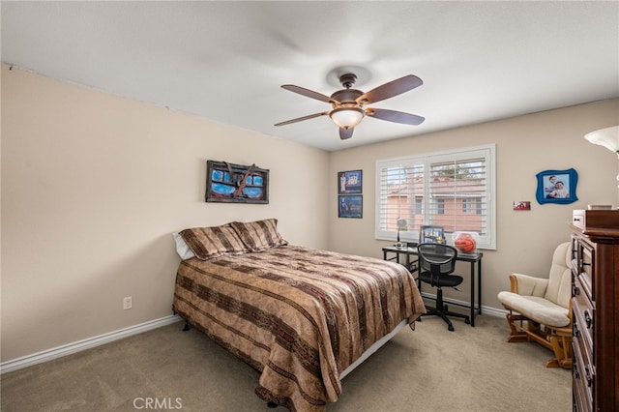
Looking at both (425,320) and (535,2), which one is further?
(425,320)

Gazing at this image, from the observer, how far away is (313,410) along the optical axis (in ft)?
4.86

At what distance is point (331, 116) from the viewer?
2.24 m

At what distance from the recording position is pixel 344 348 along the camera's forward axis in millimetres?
1772

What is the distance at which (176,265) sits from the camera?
3139mm

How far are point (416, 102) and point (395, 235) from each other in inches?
85.2

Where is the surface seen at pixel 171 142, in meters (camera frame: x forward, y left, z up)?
(3.11, 1.62, 0.74)

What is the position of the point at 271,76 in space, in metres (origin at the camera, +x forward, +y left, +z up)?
(2.31, 0.33, 1.13)

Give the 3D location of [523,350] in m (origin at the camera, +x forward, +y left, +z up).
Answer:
(2.44, -1.97, -1.33)

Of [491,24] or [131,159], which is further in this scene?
[131,159]

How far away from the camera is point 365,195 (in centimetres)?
464

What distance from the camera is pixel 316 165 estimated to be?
4.96 m

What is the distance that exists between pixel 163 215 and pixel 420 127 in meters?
3.43

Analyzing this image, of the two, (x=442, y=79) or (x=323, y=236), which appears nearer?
(x=442, y=79)

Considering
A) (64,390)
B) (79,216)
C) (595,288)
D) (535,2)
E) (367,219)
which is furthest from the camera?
(367,219)

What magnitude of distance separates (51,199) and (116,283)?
3.18ft

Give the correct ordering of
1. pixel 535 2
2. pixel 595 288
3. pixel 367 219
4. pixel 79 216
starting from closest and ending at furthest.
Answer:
pixel 595 288 < pixel 535 2 < pixel 79 216 < pixel 367 219

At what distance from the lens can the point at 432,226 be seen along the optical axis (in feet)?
12.0

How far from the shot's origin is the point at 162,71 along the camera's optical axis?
225cm

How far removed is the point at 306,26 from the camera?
66.0 inches

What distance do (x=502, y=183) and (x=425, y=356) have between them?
2.30 metres

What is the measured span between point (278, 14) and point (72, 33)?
4.62 ft

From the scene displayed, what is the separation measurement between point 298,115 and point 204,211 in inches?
66.8
